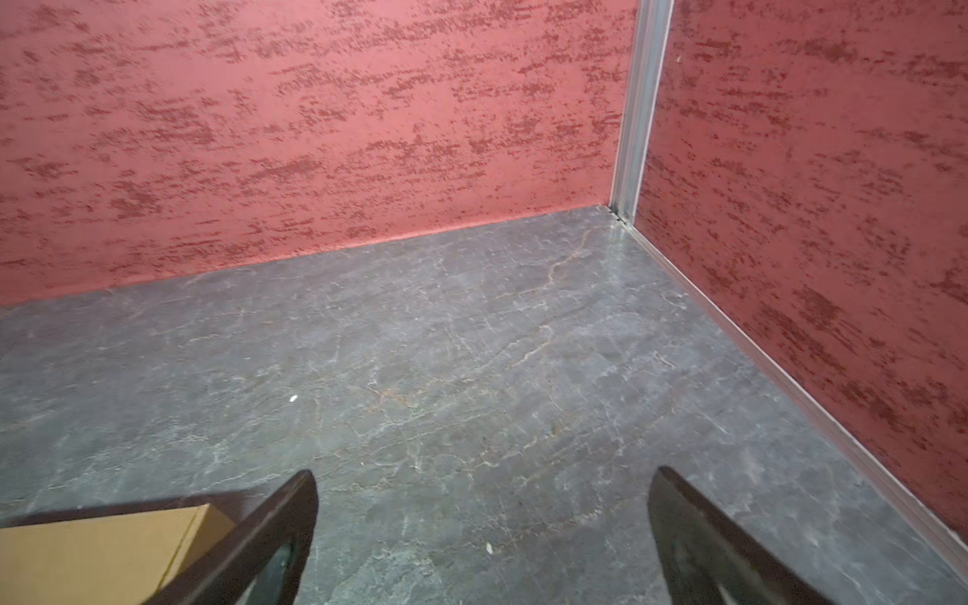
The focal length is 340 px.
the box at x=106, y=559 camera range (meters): 0.216
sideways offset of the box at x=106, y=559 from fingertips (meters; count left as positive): 0.235
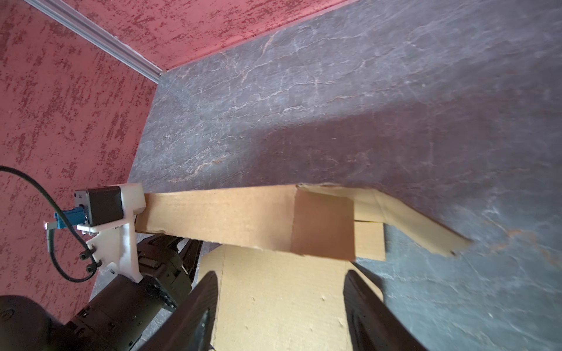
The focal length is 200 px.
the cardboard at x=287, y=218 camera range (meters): 0.123
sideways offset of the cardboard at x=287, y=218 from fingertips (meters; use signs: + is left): -0.008
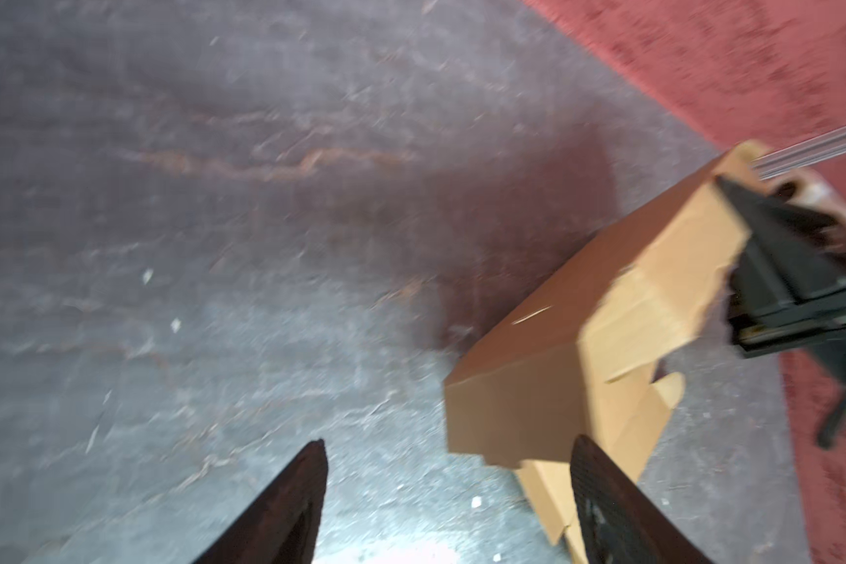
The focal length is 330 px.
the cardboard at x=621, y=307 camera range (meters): 0.141
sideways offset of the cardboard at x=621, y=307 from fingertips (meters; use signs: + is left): -0.075
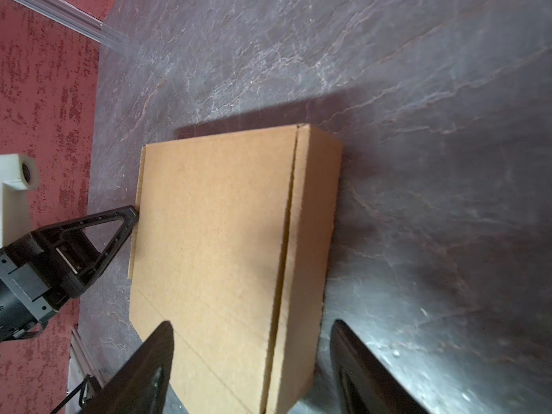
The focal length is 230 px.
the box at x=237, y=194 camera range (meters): 0.134
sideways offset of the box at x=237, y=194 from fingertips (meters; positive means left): 0.005
